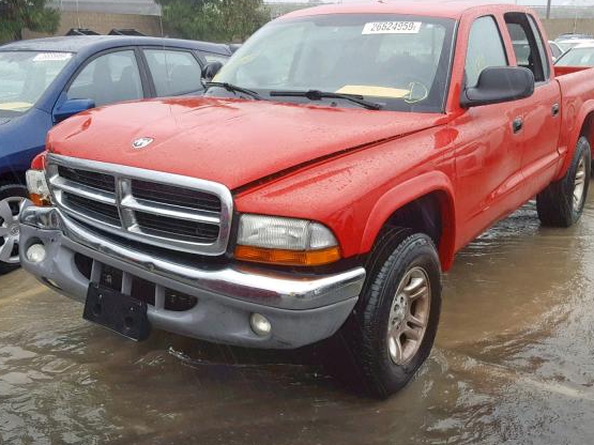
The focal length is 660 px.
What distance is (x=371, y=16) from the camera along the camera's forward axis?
12.8ft

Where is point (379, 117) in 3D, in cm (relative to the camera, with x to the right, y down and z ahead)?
(40, -52, 322)

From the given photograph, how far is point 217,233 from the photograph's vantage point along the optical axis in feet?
8.40

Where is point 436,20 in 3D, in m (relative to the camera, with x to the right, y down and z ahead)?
(0.80, -1.15, 3.77)

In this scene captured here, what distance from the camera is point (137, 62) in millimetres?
5697

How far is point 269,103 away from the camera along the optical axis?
354 cm

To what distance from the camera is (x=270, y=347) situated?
102 inches

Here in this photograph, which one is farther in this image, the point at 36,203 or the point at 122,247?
the point at 36,203

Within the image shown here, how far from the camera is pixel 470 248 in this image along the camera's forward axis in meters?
5.40

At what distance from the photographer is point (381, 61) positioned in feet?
11.9

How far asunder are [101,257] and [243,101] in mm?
1248

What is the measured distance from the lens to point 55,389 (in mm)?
3154

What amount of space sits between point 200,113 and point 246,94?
0.60 m

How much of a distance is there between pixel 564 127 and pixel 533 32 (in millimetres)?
763

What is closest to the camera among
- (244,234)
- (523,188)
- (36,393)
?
(244,234)

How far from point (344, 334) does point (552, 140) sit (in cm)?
287

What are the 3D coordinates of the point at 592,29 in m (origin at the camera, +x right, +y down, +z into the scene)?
(22.10, -14.45, 49.02)

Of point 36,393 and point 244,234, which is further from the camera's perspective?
point 36,393

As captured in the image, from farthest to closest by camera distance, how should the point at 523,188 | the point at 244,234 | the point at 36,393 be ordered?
the point at 523,188 > the point at 36,393 > the point at 244,234

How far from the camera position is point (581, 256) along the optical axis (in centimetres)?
518

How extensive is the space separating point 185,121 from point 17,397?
1508 mm

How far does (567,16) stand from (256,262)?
71448 millimetres

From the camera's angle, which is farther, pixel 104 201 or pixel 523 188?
pixel 523 188
